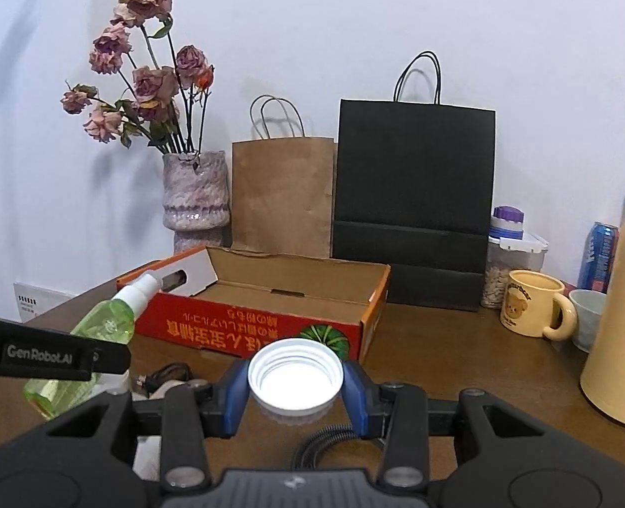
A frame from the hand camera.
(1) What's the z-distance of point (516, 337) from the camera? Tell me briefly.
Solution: Depth: 48.7 cm.
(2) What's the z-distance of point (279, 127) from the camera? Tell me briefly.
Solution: Depth: 71.8 cm.
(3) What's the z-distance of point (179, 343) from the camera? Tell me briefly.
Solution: Depth: 44.5 cm.
